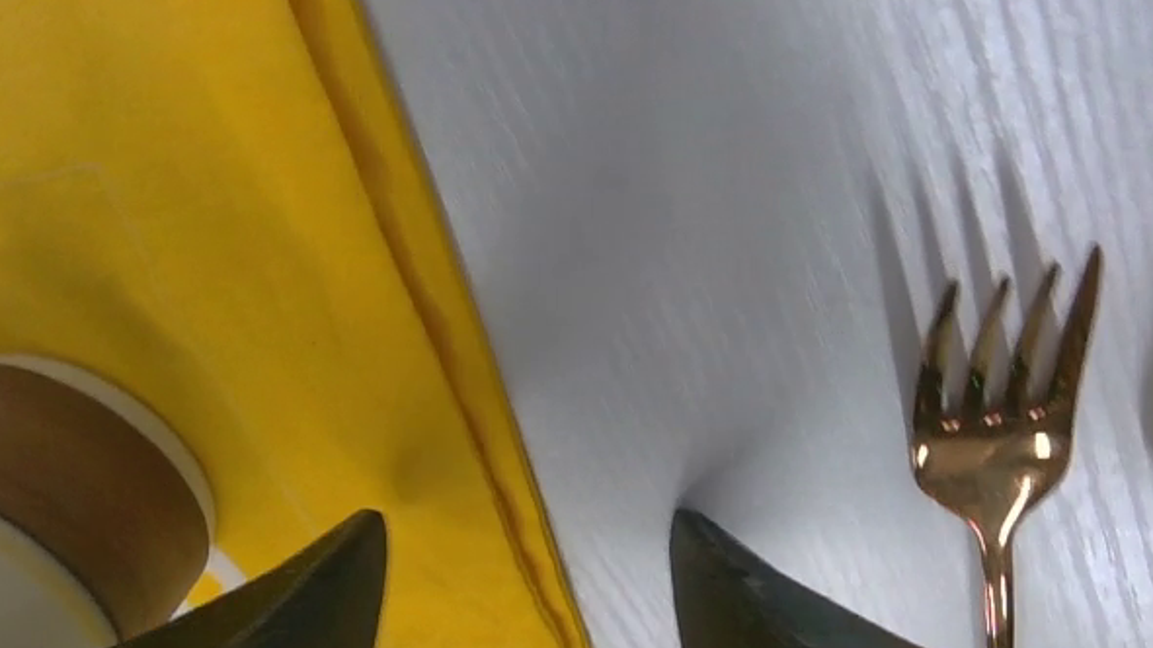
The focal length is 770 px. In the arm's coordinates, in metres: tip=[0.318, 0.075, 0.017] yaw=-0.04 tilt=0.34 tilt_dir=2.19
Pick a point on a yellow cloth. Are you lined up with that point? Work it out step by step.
Yellow cloth: at (180, 202)
Spot straight below the gripper: (530, 512)
Error right in the picture ≈ -0.058 m
Error up in the picture ≈ 0.059 m
Picture right, in the arm's axes = (cos(yaw), sin(yaw)) = (cos(-0.04), sin(-0.04)) = (0.999, -0.040)
Picture up, in the arm's axes = (-sin(yaw), cos(yaw)) = (0.040, 0.999)
Move = error right · picture right + error up · picture up = -0.058 · (0.999, -0.040) + 0.059 · (0.040, 0.999) = (-0.056, 0.061) m
New position = tip + move = (0.318, 0.075) + (-0.056, 0.061) = (0.262, 0.136) m
Distance to move = √((-0.056)² + 0.061²) = 0.083 m
Lined up (within 0.02 m)? 0.083 ≥ 0.02, so no
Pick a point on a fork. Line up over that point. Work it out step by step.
Fork: at (990, 459)
Spot straight below the gripper: (530, 512)
Error right in the picture ≈ 0.078 m
Error up in the picture ≈ 0.026 m
Picture right, in the arm's axes = (cos(yaw), sin(yaw)) = (cos(-0.04), sin(-0.04)) = (0.999, -0.040)
Picture up, in the arm's axes = (-sin(yaw), cos(yaw)) = (0.040, 0.999)
Move = error right · picture right + error up · picture up = 0.078 · (0.999, -0.040) + 0.026 · (0.040, 0.999) = (0.079, 0.023) m
New position = tip + move = (0.318, 0.075) + (0.079, 0.023) = (0.397, 0.098) m
Distance to move = √(0.079² + 0.023²) = 0.082 m
Lined up before the move (within 0.02 m)? 0.082 ≥ 0.02, so no
